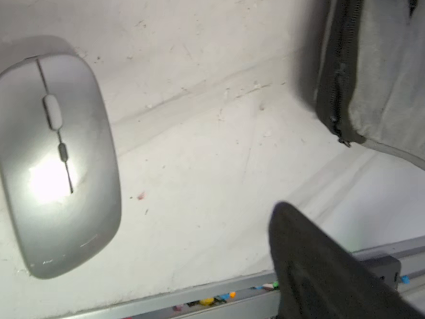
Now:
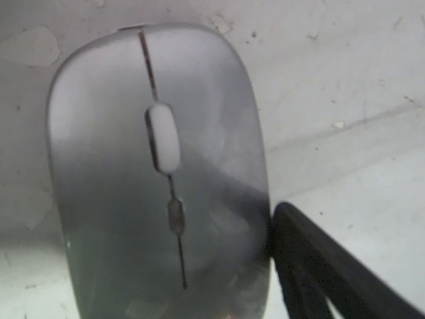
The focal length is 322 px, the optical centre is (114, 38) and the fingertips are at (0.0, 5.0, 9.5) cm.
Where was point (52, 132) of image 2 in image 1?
out of view
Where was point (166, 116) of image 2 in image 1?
[53, 100]
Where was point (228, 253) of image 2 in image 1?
[94, 170]
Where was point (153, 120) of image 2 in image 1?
[46, 103]
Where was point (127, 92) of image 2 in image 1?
[31, 89]
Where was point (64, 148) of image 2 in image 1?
out of view
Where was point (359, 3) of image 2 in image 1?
[151, 38]
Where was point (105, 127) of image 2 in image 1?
[17, 111]
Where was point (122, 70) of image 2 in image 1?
[28, 79]
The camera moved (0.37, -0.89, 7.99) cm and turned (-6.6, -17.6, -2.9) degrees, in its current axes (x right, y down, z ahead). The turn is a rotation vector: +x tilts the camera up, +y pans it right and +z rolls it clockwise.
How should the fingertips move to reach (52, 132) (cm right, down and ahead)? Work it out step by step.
Match in image 1: out of view, so can't triangulate
Depth ≈ 8.4 cm
Right of the camera ≈ -1.6 cm
Down from the camera ≈ 2.3 cm
Offset = (right, down, depth) − fingertips = (-1.6, 2.3, 8.4) − (0.0, 5.0, 9.5) = (-1.6, -2.7, -1.1) cm
Between the fingers? no
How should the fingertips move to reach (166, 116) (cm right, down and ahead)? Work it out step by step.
Match in image 1: (53, 100)
Lens distortion: small, but non-square pixels can throw off triangulation
Depth ≈ 8.2 cm
Right of the camera ≈ 1.3 cm
Down from the camera ≈ 1.8 cm
Offset = (right, down, depth) − fingertips = (1.3, 1.8, 8.2) − (0.0, 5.0, 9.5) = (1.3, -3.2, -1.3) cm
Between the fingers? no
